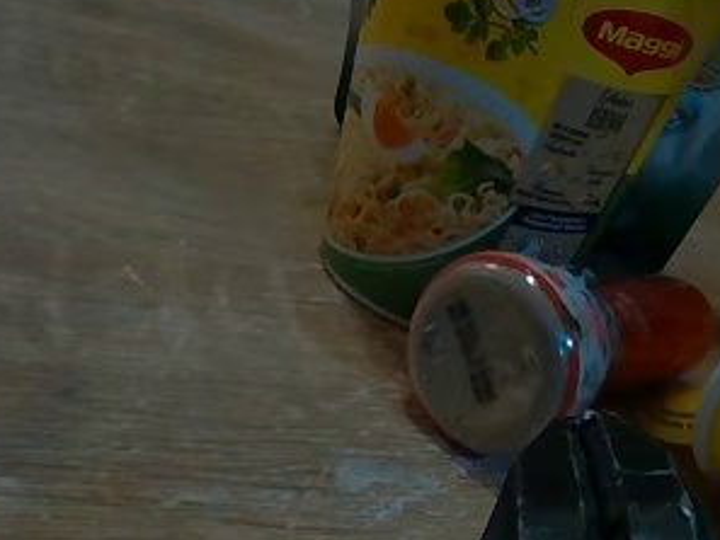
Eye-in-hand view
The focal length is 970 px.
Would you say the point at (156, 180) lies more than 400 mm from where the camera is? Yes or no?
no
Tell me how far into the scene the point at (229, 490) sits, measured from the camera. Use a full sentence.
From the lens, the point at (229, 490) is about 176 mm away.
Which would the camera see as farther away: the point at (163, 395) or the point at (93, 214)? Use a full sentence.
Between the point at (163, 395) and the point at (93, 214), the greater distance from the camera belongs to the point at (93, 214).
Now determine: the point at (692, 352) or the point at (204, 516), which is farther from the camera? Use a full sentence.
Ranking the point at (692, 352) and the point at (204, 516) by depth, the farther comes out as the point at (692, 352).
how far away is the point at (27, 192) from the camera in this shot
Use a full sentence.
Along the camera's viewing axis, the point at (27, 192) is 247 mm out.
Length of the straight line joining the point at (692, 352) and the point at (163, 395)? Use a full sentence.
Between the point at (692, 352) and the point at (163, 395), the distance is 127 mm.
